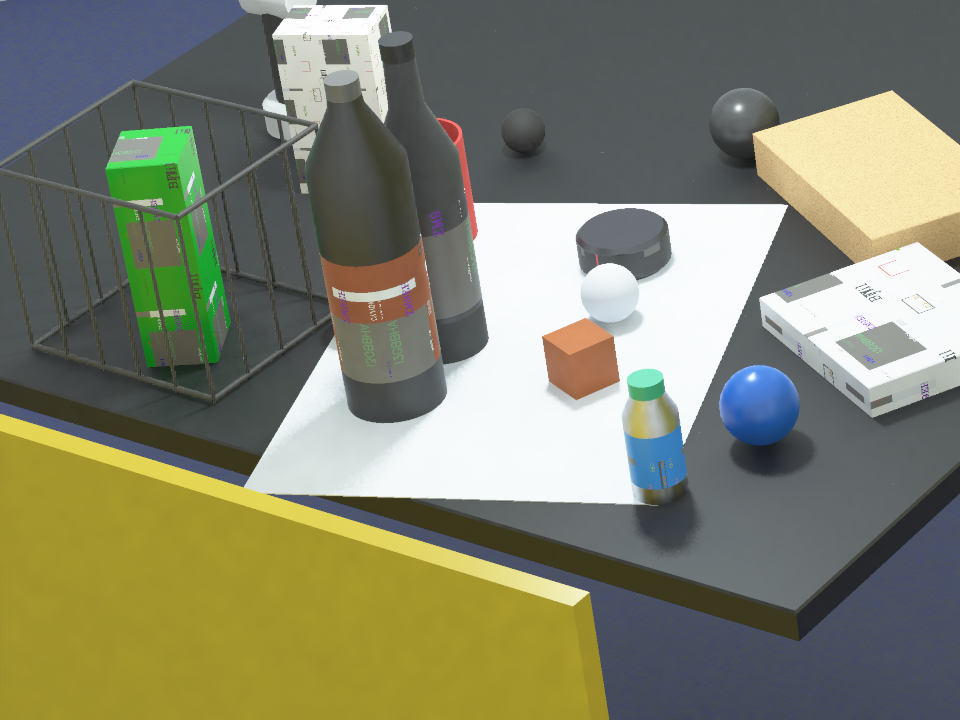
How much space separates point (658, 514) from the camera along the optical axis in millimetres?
3236

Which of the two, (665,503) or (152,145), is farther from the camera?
(152,145)

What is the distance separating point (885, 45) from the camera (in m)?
3.93

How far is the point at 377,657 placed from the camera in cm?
299.3

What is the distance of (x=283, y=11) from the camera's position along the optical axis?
3859 mm

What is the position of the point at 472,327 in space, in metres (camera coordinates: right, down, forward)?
(-0.007, -0.029, 3.495)

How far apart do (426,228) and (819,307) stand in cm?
34.7

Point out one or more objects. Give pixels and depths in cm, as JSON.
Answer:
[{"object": "bottle", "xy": [653, 440], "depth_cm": 321.6}, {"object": "can", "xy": [625, 241], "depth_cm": 357.6}]

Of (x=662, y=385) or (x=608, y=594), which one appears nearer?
(x=662, y=385)

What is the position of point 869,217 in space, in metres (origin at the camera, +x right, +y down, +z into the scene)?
(0.347, -0.127, 3.531)

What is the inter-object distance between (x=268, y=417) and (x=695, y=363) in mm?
375

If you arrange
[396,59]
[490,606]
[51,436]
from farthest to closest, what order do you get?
[396,59], [51,436], [490,606]

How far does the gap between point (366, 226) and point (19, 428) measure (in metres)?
0.36

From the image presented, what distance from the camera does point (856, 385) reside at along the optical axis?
3.33 metres

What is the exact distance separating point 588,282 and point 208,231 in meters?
0.35

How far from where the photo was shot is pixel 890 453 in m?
3.27

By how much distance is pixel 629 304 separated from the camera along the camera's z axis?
3498 mm

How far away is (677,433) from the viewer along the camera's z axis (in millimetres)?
3227
